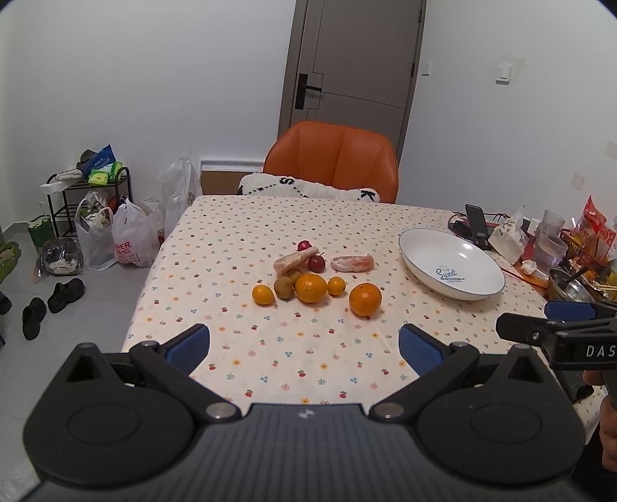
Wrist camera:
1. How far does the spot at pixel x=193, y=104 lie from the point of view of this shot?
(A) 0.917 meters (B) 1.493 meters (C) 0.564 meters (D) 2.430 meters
(B)
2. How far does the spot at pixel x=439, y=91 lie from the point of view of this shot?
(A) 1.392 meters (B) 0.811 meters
(A)
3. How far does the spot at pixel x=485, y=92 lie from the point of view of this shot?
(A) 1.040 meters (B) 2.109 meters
(A)
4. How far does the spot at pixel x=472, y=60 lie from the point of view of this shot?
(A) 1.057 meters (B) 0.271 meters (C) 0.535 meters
(A)
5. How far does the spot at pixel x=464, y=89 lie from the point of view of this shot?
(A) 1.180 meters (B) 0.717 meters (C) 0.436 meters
(A)
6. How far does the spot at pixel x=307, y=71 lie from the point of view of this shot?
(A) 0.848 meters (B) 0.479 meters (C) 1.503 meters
(C)
